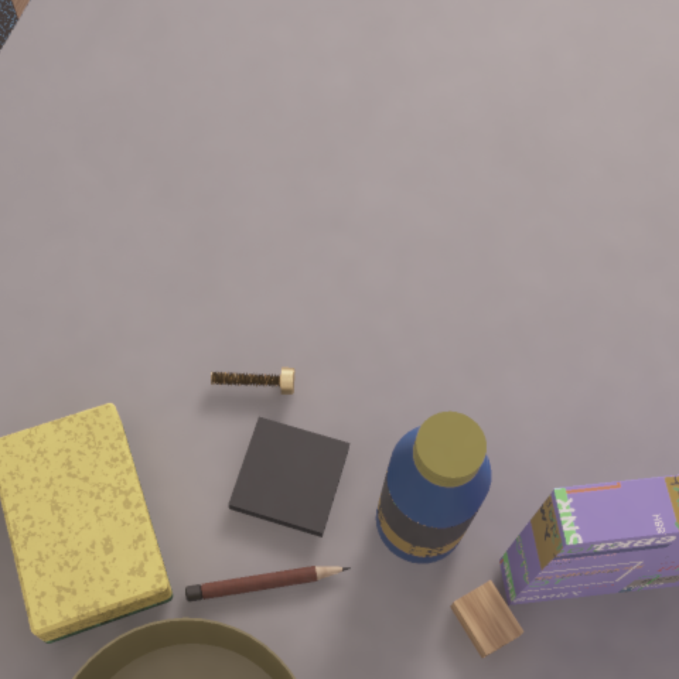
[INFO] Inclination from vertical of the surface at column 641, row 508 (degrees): 90 deg
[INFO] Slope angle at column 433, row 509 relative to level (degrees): 66 deg
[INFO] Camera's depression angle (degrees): 64 deg
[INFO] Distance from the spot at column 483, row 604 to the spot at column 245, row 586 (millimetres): 119 millimetres
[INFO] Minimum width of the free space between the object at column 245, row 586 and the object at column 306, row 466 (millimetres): 16 millimetres
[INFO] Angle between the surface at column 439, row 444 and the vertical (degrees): 90 deg
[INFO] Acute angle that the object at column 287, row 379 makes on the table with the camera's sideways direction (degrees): 1 deg
